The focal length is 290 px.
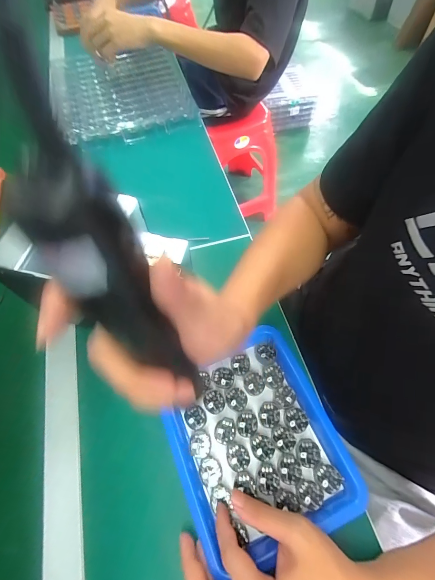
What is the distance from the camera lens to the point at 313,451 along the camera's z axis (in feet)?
1.061

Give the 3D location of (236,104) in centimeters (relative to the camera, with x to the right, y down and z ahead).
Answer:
(6.6, -63.8, 98.6)

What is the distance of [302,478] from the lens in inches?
12.26

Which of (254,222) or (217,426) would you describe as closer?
(217,426)

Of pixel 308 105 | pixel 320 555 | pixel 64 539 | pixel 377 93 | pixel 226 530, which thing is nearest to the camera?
pixel 320 555

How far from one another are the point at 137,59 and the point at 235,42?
0.294 m

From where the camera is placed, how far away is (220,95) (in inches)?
37.72

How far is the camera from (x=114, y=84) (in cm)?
73.9

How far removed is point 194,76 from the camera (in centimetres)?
90.5

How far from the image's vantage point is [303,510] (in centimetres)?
29.9

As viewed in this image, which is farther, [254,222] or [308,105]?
[308,105]

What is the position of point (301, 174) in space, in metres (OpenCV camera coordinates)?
(0.488, -0.671, 1.670)

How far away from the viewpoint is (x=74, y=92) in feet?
2.349

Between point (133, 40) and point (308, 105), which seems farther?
point (308, 105)

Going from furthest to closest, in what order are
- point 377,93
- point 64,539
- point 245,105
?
point 377,93, point 245,105, point 64,539

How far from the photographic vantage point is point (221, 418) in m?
0.342

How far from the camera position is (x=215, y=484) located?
1.015 feet

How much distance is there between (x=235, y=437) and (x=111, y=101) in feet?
2.518

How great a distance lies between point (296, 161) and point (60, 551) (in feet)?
6.167

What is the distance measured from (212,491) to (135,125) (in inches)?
26.88

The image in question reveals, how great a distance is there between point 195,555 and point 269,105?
207.4cm

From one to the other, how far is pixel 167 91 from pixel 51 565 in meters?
0.862

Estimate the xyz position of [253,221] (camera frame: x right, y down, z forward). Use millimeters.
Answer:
(188, -353, 1485)
